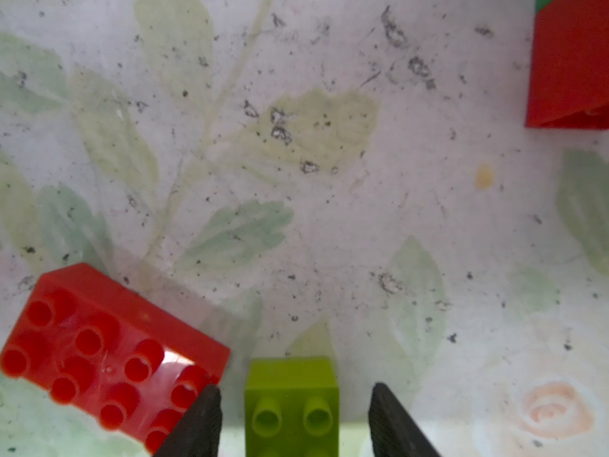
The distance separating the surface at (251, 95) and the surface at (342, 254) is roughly 64 millimetres.
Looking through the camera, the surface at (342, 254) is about 112 millimetres away.
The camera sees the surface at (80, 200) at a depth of 104 millimetres.
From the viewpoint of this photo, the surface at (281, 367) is 108 millimetres away.
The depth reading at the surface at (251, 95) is 106 millimetres.
